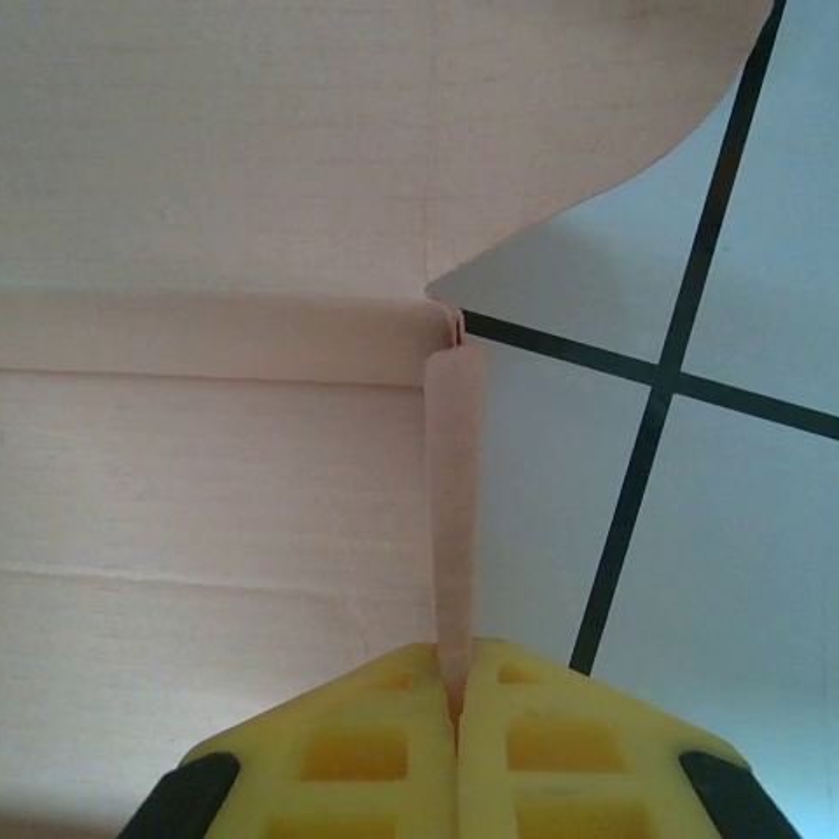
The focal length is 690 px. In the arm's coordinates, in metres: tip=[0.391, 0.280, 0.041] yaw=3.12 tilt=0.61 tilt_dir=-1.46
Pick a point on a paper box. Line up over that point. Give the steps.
Paper box: at (144, 455)
Spot straight below the gripper: (469, 644)
Gap right in the picture ≈ -0.058 m
Gap up in the picture ≈ 0.035 m
Picture right, in the arm's axes = (cos(yaw), sin(yaw)) = (cos(3.12), sin(3.12)) = (-1.000, 0.022)
Picture up, in the arm's axes = (-sin(yaw), cos(yaw)) = (-0.022, -1.000)
Move = gap right × picture right + gap up × picture up = -0.058 × (-1.000, 0.022) + 0.035 × (-0.022, -1.000) = (0.057, -0.036) m
New position = tip + move = (0.391, 0.280) + (0.057, -0.036) = (0.448, 0.244) m
Length of the move = √(0.057² + (-0.036)²) = 0.067 m
Lined up to begin with (within 0.02 m)? 0.067 ≥ 0.02, so no
